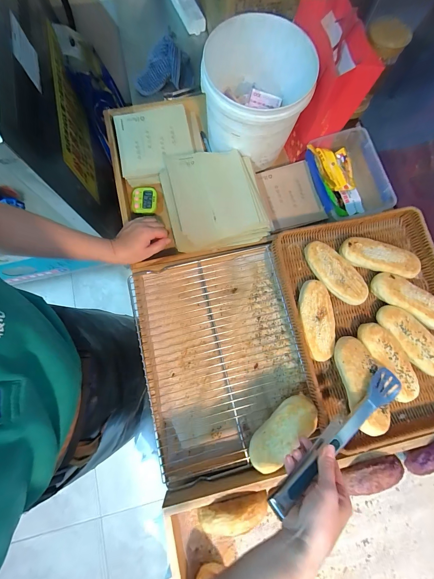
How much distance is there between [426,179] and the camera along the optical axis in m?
0.66

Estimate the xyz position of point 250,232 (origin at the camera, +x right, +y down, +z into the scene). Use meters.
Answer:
(0.068, -0.117, 0.503)

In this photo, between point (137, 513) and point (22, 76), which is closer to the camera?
point (22, 76)

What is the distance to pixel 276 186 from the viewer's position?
0.59 m

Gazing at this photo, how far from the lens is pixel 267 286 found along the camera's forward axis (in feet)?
1.82

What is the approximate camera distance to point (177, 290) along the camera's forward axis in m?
0.54

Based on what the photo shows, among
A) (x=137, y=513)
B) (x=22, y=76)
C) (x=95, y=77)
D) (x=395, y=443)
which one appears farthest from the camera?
(x=137, y=513)

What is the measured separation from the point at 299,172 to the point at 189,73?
0.40m

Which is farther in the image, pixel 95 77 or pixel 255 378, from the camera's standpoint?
pixel 95 77

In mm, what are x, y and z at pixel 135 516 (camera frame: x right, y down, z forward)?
(-378, 1047, 1134)

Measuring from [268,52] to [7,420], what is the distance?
0.72 metres

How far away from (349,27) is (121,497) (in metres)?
1.81

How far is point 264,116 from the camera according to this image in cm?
44.1

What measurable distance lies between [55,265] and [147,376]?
873mm

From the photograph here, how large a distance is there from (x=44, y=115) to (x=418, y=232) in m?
1.03

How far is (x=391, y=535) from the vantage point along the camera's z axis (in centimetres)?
46.2

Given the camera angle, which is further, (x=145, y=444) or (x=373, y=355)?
(x=145, y=444)

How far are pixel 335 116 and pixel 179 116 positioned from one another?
0.35 m

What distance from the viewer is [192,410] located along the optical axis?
1.602 feet

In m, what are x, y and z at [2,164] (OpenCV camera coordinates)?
(-0.472, -0.275, 0.540)

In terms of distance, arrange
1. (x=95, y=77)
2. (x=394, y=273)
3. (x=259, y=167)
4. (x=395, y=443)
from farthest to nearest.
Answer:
(x=95, y=77) > (x=259, y=167) > (x=394, y=273) > (x=395, y=443)

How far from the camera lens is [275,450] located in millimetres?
409

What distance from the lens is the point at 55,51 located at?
2.888 feet
